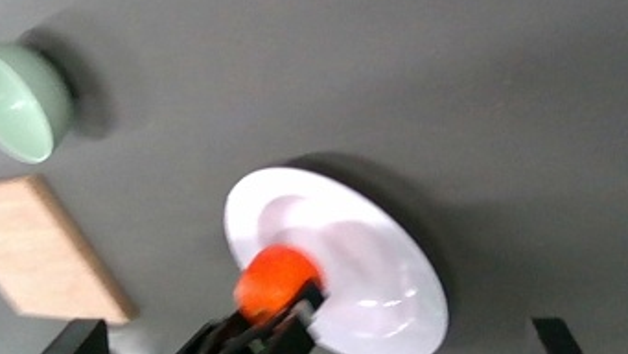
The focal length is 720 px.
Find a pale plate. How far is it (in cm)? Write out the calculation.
Pixel: (385, 310)
Opposite edges: (248, 175), (430, 353)
Apparent size = √((430 − 248)² + (353 − 175)²) = 255 px
Real size ≈ 21.5 cm
Distance from the camera = focal length × real size / apparent size = 720 × 21.5 / 255 = 60.7 cm
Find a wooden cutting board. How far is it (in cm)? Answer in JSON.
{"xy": [11, 225], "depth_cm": 97.8}
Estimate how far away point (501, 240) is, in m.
0.53
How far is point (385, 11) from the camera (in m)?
0.48
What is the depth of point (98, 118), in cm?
73.9
